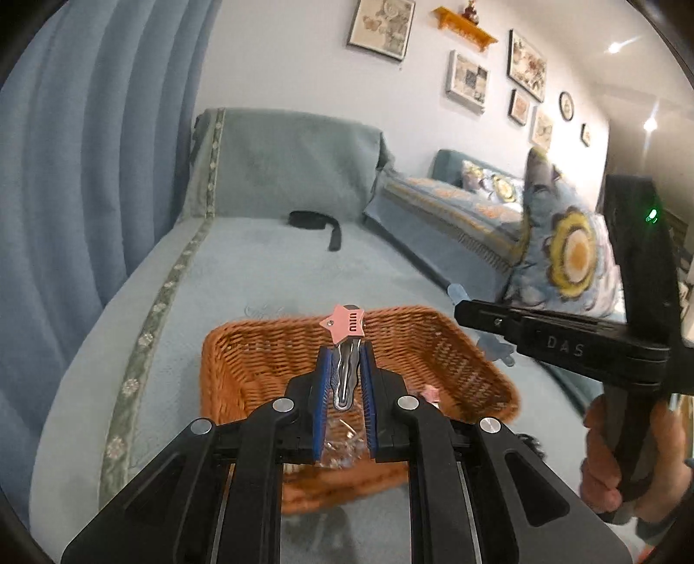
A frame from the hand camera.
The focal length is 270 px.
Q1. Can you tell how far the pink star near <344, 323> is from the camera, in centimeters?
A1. Approximately 13.6 cm.

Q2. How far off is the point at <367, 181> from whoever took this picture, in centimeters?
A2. About 105.5 cm.

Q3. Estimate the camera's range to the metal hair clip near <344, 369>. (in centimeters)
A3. Roughly 12.1 cm.

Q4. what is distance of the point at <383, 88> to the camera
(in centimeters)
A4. 103.3 cm from the camera.

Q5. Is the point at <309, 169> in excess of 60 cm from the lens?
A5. Yes

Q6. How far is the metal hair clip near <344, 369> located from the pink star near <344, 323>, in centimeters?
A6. About 2.5 cm.

